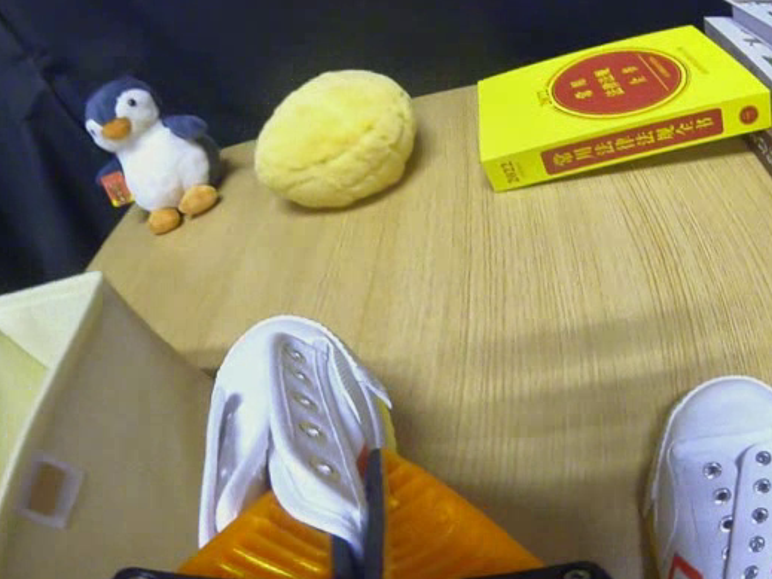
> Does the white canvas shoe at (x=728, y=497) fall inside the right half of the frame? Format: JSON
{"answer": "yes"}
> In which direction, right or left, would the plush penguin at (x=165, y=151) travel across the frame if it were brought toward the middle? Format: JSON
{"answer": "right"}
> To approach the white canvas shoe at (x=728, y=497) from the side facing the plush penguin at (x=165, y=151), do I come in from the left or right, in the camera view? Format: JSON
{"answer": "left"}
